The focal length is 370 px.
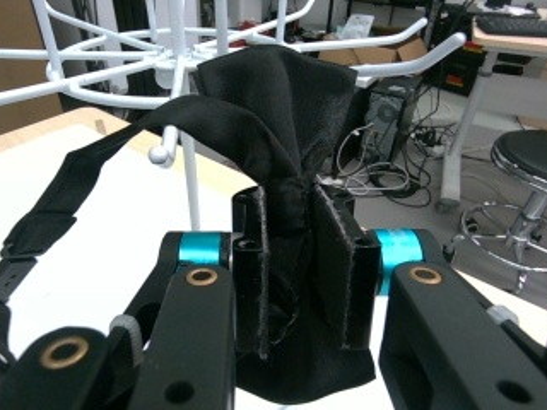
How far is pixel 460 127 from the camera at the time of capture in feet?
5.248

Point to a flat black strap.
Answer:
(50, 212)

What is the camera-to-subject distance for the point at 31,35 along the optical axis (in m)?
1.590

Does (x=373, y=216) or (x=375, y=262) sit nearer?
(x=375, y=262)

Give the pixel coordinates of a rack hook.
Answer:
(161, 154)

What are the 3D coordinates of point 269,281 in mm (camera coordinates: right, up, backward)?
(-1, -21, -101)

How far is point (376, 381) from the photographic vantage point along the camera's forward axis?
0.834 ft

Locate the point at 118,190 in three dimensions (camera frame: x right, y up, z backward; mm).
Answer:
(-175, 16, -411)

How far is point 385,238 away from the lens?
0.285 feet

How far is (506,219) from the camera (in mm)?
1411

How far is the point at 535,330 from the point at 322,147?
290 mm

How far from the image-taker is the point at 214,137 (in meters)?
0.109

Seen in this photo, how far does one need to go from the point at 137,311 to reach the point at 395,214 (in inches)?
58.66

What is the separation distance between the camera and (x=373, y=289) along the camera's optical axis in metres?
0.081

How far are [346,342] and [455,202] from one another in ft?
4.989

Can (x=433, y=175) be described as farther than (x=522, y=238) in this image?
Yes

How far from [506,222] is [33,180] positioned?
1.488 metres

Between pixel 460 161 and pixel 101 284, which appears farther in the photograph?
pixel 460 161

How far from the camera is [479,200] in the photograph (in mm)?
1530
